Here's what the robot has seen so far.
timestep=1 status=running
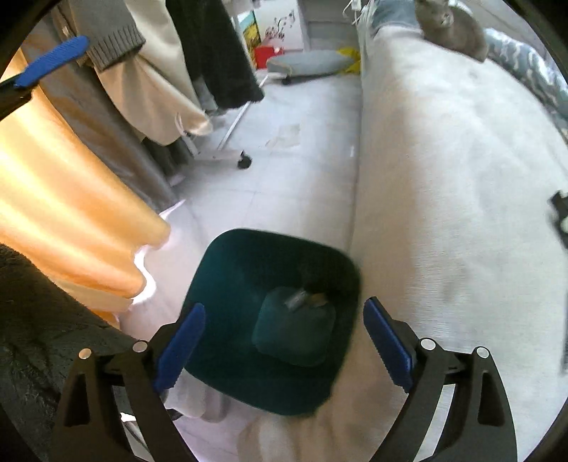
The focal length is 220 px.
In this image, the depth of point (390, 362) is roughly 7.2 cm.
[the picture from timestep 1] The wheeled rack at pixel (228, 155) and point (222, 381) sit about 66.4 cm from each other.
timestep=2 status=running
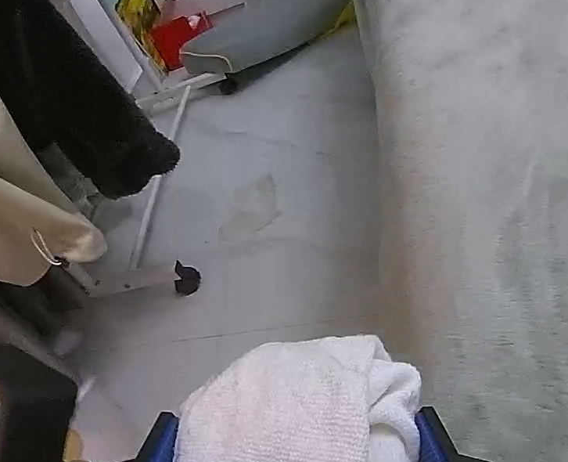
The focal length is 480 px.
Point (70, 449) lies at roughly 68.7 cm from the camera.
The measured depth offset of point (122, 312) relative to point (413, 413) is 77.0 cm.
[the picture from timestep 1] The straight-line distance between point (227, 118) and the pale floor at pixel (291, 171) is 46.8 cm.
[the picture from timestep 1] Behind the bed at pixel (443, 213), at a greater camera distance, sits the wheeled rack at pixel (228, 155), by 56.6 cm.
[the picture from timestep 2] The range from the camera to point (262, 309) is 76.4 cm.
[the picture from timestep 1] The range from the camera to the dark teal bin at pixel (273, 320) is 49.0 cm.
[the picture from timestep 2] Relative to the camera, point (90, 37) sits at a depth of 116.5 cm.
